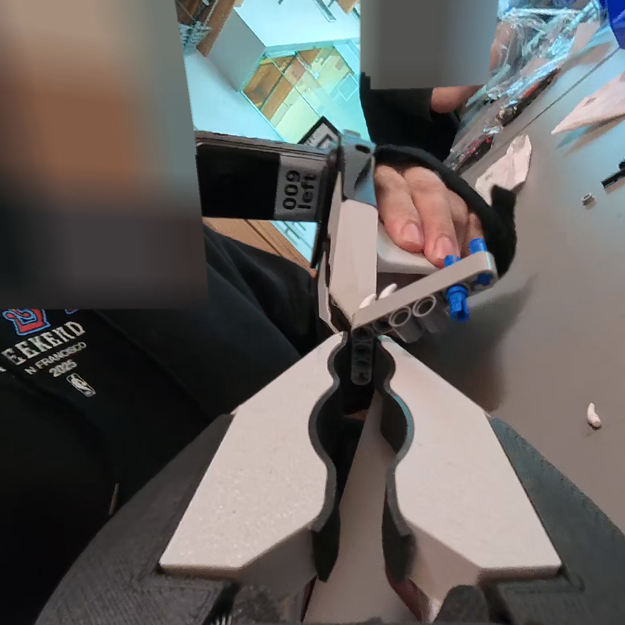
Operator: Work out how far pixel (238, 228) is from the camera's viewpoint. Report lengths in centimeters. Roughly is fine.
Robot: 87 centimeters
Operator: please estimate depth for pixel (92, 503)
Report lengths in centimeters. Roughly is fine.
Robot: 22 centimeters
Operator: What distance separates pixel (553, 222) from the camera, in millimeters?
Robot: 309 millimeters
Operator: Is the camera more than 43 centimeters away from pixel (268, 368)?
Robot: No
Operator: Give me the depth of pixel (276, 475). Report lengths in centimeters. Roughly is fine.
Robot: 8 centimeters
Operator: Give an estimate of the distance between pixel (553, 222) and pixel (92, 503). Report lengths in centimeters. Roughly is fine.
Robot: 36 centimeters
